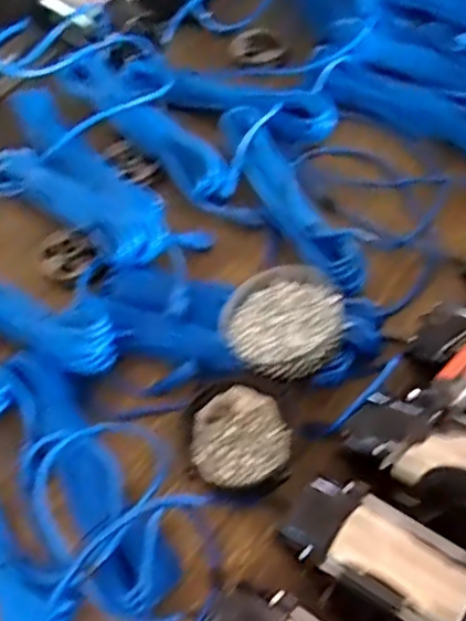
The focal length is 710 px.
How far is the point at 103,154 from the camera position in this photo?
1.099 meters

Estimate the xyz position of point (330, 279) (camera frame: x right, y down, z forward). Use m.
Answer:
(0.124, -0.039, 0.903)

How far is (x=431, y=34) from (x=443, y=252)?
1.341ft

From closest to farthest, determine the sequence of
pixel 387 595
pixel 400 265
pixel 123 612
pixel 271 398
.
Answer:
pixel 387 595 < pixel 123 612 < pixel 271 398 < pixel 400 265

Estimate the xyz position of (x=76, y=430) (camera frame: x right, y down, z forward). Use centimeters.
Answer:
(-17.0, 13.2, 78.7)

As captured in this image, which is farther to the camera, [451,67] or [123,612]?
[451,67]

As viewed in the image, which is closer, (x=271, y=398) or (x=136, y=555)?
(x=136, y=555)

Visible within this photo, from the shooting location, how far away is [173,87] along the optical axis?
116.6cm

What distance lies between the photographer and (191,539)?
745 millimetres

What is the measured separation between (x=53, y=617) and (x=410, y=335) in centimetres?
49.4

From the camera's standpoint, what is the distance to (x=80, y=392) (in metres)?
0.882

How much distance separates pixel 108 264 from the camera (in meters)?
0.918

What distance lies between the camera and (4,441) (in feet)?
2.800

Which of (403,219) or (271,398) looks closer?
(271,398)

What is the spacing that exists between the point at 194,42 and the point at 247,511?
2.840 ft

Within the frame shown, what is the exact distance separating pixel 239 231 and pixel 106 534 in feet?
1.579

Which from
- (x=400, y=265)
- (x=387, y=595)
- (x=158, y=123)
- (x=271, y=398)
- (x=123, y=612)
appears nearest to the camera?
(x=387, y=595)

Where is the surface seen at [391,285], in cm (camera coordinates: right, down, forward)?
(22.8, -3.5, 101.6)

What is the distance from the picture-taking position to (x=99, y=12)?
1221 mm

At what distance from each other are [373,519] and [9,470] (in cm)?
42.9

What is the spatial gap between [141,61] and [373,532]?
87.5cm

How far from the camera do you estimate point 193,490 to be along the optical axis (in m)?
0.711

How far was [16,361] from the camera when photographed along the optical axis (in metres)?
0.871
